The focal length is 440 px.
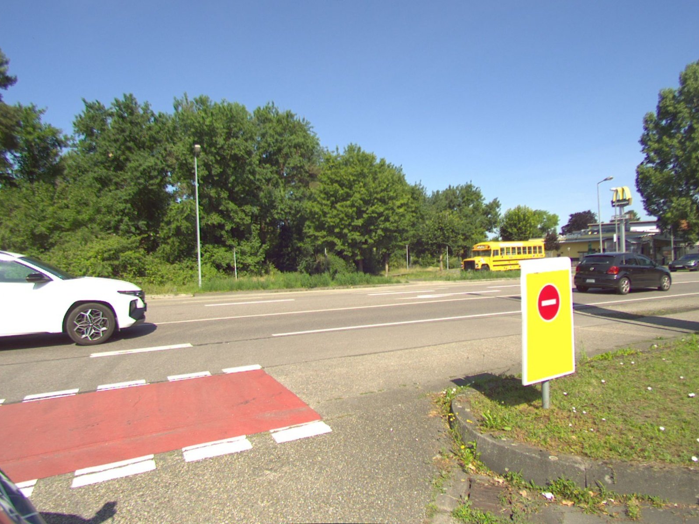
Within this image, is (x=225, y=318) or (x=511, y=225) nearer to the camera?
(x=225, y=318)

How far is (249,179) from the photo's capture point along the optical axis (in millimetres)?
32206

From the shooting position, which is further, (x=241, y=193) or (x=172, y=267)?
(x=241, y=193)

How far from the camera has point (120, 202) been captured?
30.7 m

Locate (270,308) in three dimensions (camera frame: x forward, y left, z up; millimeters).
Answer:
(11686, 2122, -1209)

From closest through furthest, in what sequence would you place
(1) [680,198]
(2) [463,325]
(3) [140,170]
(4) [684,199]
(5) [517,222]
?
(2) [463,325]
(3) [140,170]
(5) [517,222]
(4) [684,199]
(1) [680,198]

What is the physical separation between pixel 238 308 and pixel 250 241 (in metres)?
23.7

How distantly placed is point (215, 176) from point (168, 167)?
3467 millimetres

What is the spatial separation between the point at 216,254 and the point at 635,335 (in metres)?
30.3

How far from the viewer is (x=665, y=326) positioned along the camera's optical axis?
304 inches

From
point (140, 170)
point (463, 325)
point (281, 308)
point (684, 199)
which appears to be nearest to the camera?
point (463, 325)

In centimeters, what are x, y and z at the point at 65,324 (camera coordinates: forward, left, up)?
(737, 487, -104)

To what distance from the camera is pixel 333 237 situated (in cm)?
2951

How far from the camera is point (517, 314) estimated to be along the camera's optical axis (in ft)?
32.2

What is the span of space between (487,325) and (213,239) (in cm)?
2917

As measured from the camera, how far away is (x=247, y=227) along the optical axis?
34177 millimetres

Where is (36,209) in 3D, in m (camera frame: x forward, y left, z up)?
(26.75, 19.50, 3.19)

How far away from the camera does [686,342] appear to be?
5735mm

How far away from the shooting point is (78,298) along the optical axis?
7.29 m

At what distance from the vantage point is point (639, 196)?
60739 millimetres

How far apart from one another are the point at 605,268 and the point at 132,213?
30627mm

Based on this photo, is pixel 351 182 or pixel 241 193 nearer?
pixel 351 182

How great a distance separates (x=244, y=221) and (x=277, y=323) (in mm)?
29534
